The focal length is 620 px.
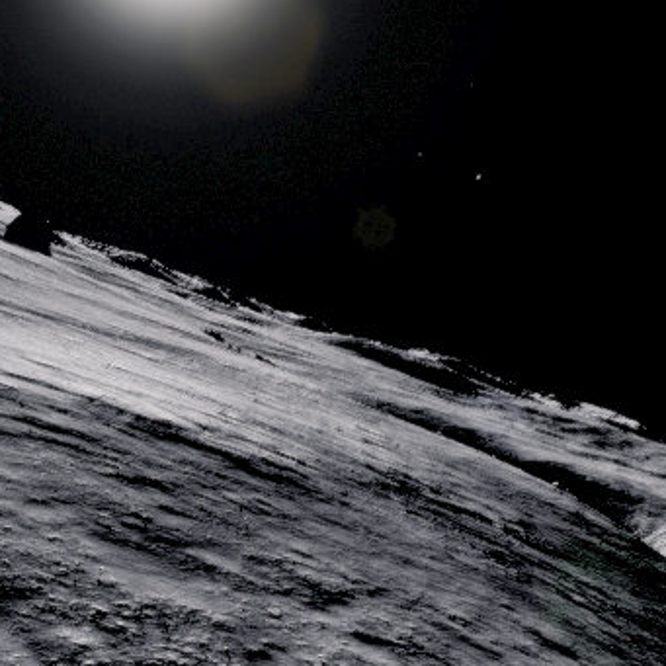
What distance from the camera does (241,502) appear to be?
44.5 feet

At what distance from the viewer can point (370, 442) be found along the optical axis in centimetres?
2792

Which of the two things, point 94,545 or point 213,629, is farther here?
point 94,545

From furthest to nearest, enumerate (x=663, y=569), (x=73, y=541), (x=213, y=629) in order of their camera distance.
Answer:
1. (x=663, y=569)
2. (x=73, y=541)
3. (x=213, y=629)

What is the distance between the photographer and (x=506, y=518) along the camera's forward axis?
949 inches

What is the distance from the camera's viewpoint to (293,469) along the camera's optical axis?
58.9ft

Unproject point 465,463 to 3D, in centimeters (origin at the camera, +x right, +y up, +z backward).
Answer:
(727, -699, -3277)

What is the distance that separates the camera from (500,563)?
1763cm

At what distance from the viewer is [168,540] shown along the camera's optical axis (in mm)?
10520

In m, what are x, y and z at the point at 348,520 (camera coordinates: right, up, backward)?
(0.52, -4.58, -15.54)

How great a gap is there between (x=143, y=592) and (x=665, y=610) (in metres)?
20.9

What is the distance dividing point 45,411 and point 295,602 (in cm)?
768

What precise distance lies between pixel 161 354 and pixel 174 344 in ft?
25.0

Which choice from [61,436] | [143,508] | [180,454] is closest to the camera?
[143,508]

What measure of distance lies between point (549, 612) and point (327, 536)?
6.42 m

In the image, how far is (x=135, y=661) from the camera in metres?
7.15

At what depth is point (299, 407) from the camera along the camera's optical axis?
30943mm

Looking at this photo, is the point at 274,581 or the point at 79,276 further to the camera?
the point at 79,276

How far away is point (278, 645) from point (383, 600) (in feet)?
11.7

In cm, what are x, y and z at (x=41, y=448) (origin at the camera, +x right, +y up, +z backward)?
(-510, -207, -1235)

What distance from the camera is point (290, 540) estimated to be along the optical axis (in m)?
12.7

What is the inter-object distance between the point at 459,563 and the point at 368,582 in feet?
15.7

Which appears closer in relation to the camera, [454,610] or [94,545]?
[94,545]
